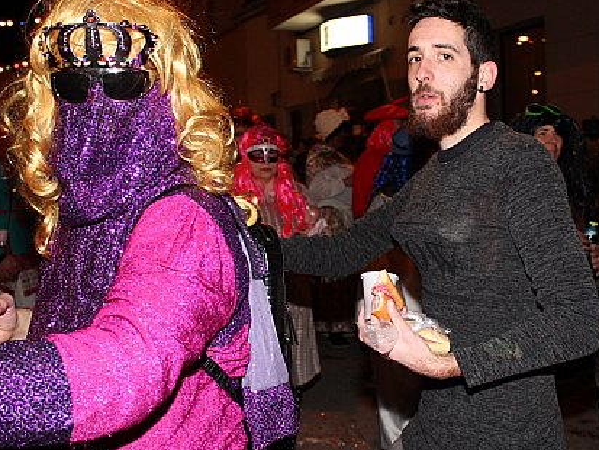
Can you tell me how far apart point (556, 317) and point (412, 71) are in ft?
3.60

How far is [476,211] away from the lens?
2.37 meters

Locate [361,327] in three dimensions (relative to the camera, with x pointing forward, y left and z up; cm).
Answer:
(208, -17, -28)

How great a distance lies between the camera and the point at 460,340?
2435 mm

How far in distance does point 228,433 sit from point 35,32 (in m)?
1.16

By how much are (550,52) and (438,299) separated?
9494 mm

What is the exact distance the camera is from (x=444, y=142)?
2664 millimetres

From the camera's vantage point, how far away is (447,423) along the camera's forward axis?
245 centimetres

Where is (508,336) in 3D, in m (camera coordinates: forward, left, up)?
(1.99, -0.55, -0.29)

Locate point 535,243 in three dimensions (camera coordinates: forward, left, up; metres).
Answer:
(2.13, -0.67, -0.05)

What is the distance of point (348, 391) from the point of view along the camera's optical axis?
7.07 m

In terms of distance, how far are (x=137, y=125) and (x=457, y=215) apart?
1.08 metres

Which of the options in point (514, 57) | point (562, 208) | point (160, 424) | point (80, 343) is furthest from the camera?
point (514, 57)

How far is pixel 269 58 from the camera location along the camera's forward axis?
2266 cm

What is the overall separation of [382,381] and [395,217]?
2.55 m

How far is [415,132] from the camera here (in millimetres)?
2679

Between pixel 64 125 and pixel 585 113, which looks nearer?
pixel 64 125

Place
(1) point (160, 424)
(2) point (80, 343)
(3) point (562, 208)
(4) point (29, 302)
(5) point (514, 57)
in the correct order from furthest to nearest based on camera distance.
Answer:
1. (5) point (514, 57)
2. (4) point (29, 302)
3. (3) point (562, 208)
4. (1) point (160, 424)
5. (2) point (80, 343)

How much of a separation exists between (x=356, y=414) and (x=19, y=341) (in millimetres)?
5321

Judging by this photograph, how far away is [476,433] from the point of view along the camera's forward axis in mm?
2366

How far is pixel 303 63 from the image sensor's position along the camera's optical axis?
20078mm

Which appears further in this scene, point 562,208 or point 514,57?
point 514,57
